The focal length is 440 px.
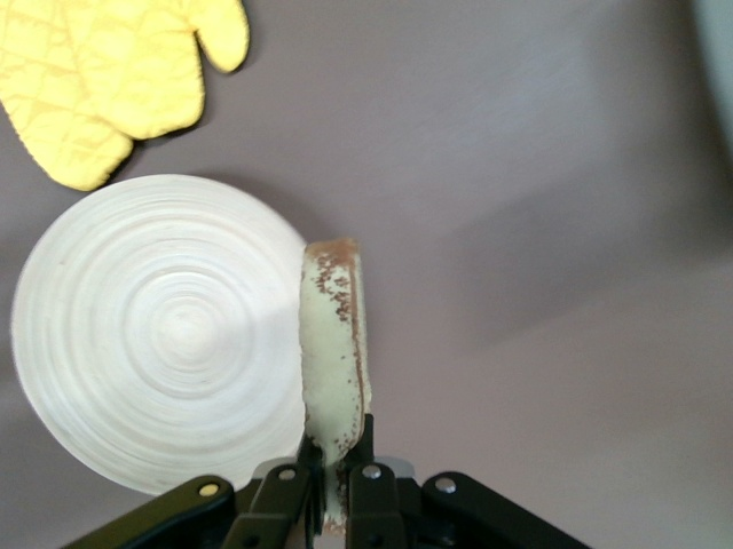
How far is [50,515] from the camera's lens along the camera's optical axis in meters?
0.474

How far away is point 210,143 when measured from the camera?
1.394 ft

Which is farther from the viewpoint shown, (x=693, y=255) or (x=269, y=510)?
(x=693, y=255)

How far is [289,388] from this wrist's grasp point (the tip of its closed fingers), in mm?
272

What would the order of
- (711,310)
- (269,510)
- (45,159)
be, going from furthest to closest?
(711,310) > (45,159) > (269,510)

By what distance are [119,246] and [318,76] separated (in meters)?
0.243

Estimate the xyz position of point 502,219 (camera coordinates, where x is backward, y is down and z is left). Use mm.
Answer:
(-427, -55, -128)

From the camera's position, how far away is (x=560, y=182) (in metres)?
0.421

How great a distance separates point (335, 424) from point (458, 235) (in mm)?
325

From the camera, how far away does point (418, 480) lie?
1.500 feet

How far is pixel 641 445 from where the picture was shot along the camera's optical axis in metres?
0.449

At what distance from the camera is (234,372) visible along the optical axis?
17.03 inches

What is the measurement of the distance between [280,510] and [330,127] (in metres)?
0.377

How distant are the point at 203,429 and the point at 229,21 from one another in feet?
1.267

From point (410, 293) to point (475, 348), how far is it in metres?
0.086

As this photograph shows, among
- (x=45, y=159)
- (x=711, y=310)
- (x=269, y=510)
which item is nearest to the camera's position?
(x=269, y=510)

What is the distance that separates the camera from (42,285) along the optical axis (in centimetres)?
39.9

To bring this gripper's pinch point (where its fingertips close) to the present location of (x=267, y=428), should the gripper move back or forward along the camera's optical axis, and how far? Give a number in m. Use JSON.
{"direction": "forward", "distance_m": 0.266}

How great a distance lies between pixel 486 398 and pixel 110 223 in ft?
1.291

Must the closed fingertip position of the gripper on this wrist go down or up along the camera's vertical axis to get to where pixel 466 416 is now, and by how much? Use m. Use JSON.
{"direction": "down", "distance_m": 0.084}

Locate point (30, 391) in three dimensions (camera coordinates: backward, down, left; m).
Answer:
(-0.408, 0.107, 0.315)

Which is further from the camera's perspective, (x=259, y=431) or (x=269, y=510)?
(x=259, y=431)

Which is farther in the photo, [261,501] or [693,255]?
[693,255]

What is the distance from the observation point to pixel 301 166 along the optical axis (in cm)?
42.6

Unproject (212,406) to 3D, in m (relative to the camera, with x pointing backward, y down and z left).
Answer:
(-0.435, 0.128, 0.154)

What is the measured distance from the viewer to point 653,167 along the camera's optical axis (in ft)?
1.369

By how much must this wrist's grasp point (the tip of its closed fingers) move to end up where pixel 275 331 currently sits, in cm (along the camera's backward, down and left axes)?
(-25.7, -0.8, 7.8)
